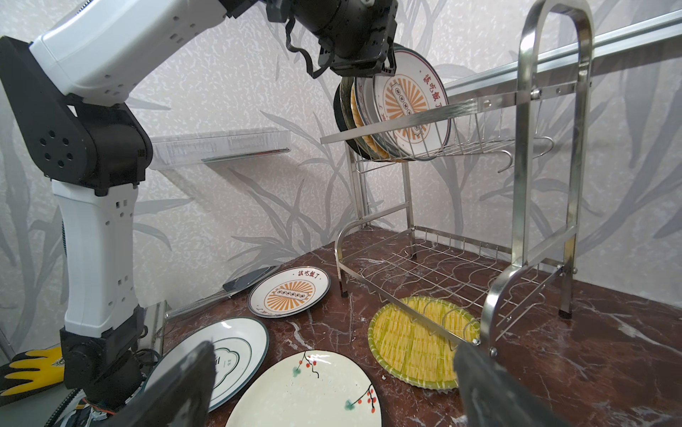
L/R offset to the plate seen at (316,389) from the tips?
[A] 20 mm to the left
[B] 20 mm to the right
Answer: [A] 20 mm to the left
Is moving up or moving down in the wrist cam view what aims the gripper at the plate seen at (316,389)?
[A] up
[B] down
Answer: [B] down
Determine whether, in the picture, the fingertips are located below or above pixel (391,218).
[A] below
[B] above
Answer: [A] below
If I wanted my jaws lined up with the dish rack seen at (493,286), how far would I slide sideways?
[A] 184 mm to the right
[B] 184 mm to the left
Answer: [A] 184 mm to the right
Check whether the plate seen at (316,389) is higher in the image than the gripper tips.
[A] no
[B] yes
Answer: [A] no
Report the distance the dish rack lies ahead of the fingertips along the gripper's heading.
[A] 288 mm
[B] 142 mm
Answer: [B] 142 mm
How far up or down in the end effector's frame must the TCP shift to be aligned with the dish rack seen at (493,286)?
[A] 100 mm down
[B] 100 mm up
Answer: [A] 100 mm down
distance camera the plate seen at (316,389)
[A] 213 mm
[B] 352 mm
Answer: [B] 352 mm
